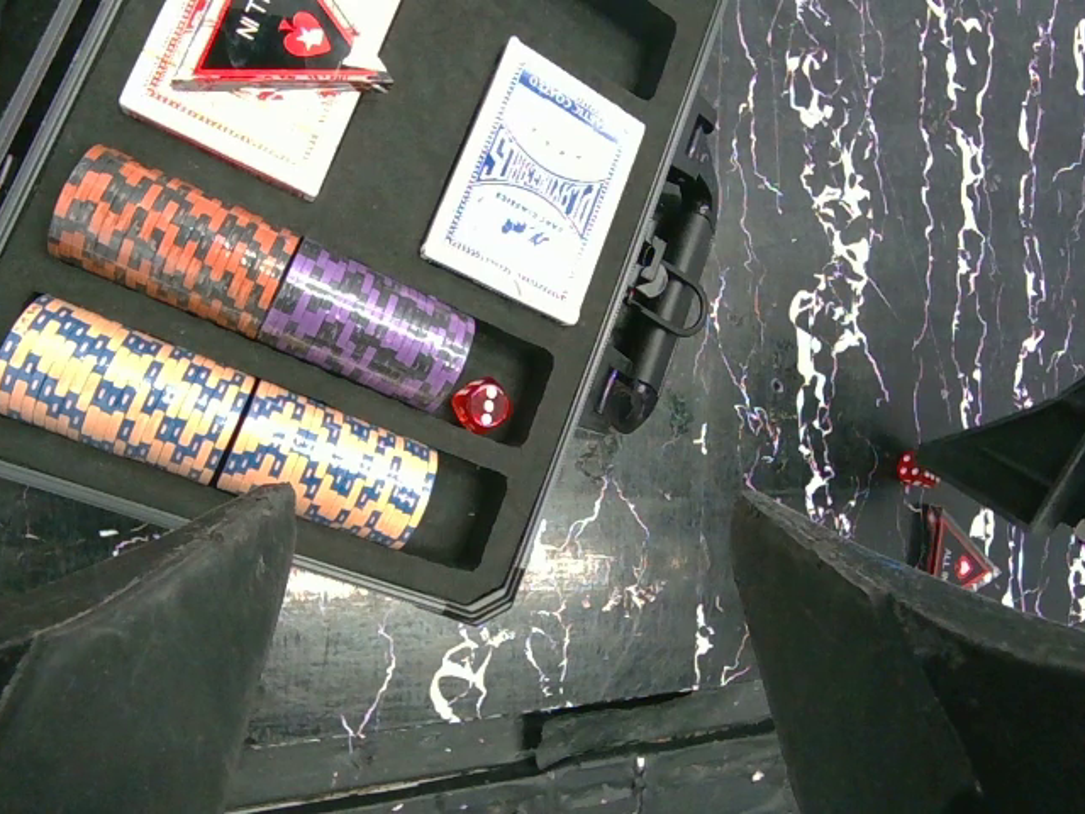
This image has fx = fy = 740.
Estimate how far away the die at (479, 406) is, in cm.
28.8
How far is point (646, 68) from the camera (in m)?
0.323
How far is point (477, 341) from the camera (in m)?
0.295
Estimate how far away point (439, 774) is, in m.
0.346
